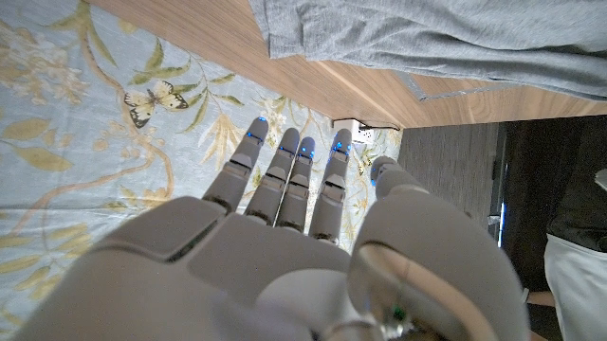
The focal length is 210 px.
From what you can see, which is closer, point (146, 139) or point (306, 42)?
point (306, 42)

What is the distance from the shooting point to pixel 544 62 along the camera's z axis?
241mm

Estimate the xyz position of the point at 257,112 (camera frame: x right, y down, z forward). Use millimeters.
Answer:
(-110, -134, 466)

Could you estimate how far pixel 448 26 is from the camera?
21.0cm

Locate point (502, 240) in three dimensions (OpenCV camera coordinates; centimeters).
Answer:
(126.2, 37.3, 136.4)

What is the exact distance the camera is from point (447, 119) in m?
0.549

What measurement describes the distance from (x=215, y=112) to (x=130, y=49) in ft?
0.452

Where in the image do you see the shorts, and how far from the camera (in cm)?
(445, 43), 23.6 cm

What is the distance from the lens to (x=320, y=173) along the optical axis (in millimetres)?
635

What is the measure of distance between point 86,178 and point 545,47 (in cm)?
57.4

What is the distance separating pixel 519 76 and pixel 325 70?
260mm

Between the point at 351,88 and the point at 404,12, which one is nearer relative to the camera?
the point at 404,12

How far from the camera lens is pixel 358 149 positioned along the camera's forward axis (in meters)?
0.801

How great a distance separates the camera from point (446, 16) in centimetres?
20.6

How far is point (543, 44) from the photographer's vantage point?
0.733 ft

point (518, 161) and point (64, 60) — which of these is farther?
point (518, 161)

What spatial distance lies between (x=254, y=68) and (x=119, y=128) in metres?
0.231

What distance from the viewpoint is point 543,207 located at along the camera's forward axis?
1.246 m
